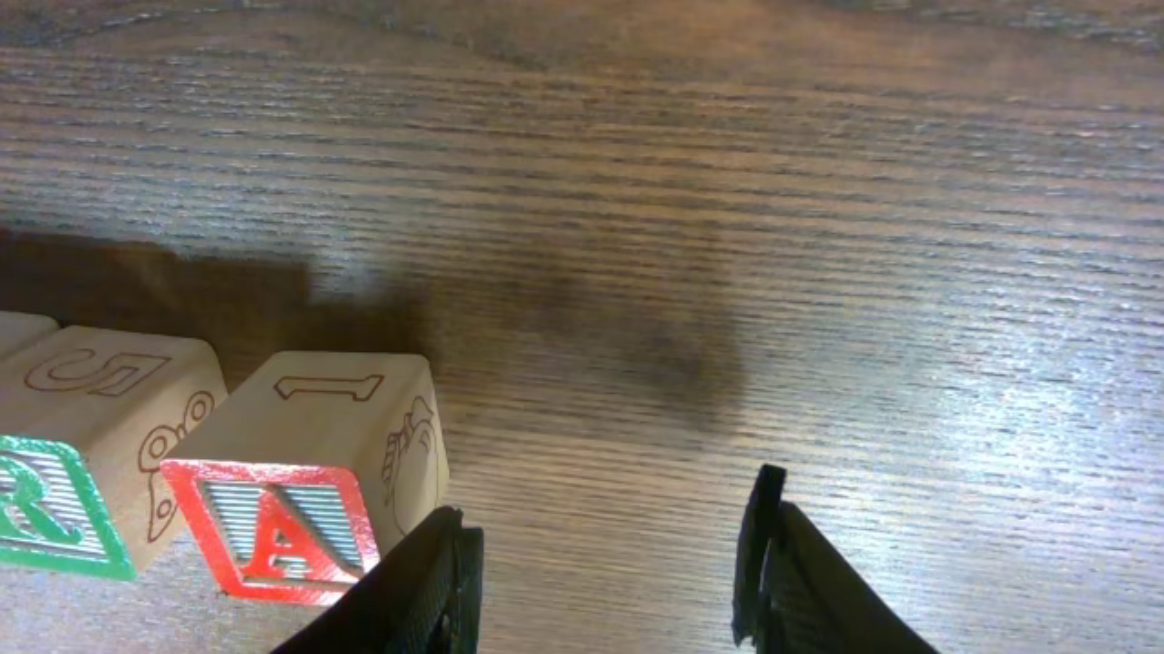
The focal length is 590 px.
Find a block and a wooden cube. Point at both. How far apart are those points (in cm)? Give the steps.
Block: at (111, 393), depth ≈ 9.5 cm
Wooden cube: at (39, 326), depth ≈ 10.8 cm
Difference across the image ≈ 2.6 cm
Depth difference = 10.8 − 9.5 = 1.3 cm
Straight-line distance = √(difference across the image² + depth difference²) = √(2.6² + 1.3²) = 2.9 cm
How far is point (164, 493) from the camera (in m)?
0.100
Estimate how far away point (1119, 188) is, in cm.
8.0
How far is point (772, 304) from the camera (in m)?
0.094
